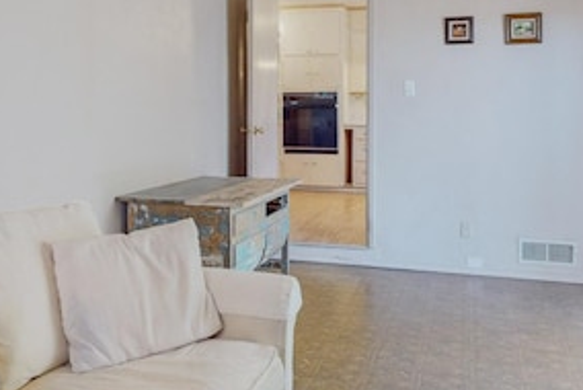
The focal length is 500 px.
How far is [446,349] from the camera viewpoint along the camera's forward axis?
2.60 meters

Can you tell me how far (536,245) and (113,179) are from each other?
108 inches

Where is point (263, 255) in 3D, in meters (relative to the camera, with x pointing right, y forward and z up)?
(-0.11, 2.80, -0.29)

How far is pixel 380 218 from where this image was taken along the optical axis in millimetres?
3884

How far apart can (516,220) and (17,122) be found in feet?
9.86

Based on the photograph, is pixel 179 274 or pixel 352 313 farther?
pixel 352 313

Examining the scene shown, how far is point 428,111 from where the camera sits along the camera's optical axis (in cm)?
362

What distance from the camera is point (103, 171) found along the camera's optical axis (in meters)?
2.54

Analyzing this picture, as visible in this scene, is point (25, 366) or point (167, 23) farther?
point (167, 23)

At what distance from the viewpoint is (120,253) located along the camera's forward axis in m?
1.75

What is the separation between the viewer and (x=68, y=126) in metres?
2.30

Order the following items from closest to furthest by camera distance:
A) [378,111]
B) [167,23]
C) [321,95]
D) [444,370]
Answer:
[444,370]
[167,23]
[378,111]
[321,95]

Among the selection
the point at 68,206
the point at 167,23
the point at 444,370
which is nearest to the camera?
the point at 68,206

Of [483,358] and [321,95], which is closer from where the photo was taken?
[483,358]

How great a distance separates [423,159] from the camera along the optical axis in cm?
368

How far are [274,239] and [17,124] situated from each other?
1.35m

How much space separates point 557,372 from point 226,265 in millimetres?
1585

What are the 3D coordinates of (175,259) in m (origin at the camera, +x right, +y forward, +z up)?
(-0.35, 1.81, -0.19)

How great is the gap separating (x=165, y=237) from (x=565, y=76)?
2840 millimetres

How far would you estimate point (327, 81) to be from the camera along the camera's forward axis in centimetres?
668

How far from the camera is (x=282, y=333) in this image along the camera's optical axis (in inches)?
69.4

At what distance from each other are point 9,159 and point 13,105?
0.19 m

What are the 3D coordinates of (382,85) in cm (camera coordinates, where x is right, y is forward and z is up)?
(72, 372, 85)
